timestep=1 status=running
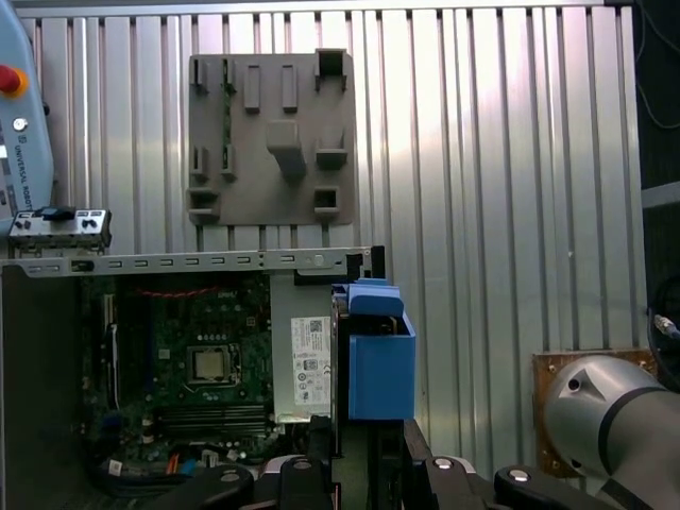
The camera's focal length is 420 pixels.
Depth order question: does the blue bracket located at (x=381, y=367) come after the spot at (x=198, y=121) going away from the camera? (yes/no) No
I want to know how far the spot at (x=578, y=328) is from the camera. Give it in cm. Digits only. 54.1
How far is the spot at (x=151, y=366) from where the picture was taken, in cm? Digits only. 50.6
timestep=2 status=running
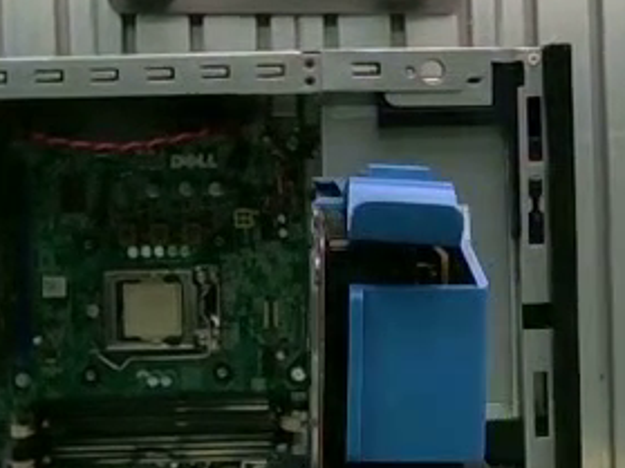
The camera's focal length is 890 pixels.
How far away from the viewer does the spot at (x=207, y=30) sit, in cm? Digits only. 51.4
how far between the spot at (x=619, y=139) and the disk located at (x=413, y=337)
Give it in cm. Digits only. 43.5
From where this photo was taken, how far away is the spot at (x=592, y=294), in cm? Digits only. 53.2
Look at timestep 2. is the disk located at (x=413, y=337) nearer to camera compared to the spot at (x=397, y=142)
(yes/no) Yes
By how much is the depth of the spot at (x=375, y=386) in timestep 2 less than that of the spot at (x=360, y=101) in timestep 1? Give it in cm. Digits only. 40.8
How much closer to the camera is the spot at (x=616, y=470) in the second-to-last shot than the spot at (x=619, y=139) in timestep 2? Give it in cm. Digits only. 10.9
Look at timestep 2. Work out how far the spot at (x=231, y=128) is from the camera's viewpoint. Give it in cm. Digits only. 50.2
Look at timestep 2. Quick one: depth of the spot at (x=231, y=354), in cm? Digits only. 51.6
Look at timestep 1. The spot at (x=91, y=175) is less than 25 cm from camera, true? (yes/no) No
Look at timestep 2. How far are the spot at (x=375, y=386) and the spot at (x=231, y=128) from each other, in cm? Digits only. 38.3
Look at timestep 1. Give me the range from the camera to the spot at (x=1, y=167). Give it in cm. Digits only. 49.5
